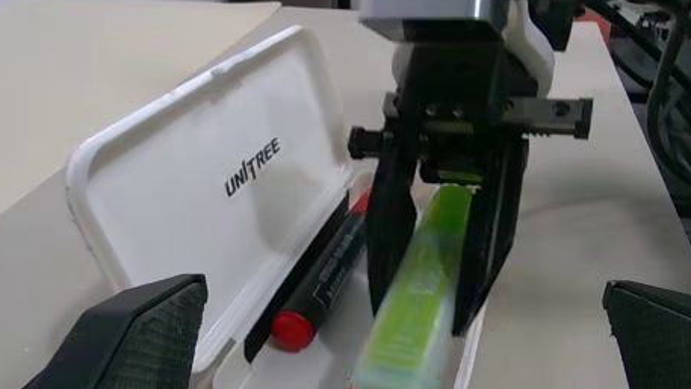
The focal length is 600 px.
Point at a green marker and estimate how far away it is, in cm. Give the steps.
Position in the image: (416, 295)
Edges: (386, 296), (453, 321)
Apparent size = √((453 − 386)² + (321 − 296)²) = 72 px
True size ≈ 2.6 cm
Distance = focal length × true size / apparent size = 600 × 2.6 / 72 = 21.7 cm
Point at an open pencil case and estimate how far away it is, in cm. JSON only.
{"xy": [248, 174], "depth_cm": 23.5}
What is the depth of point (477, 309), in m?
0.212
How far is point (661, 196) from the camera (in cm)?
35.5
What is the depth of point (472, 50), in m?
0.196
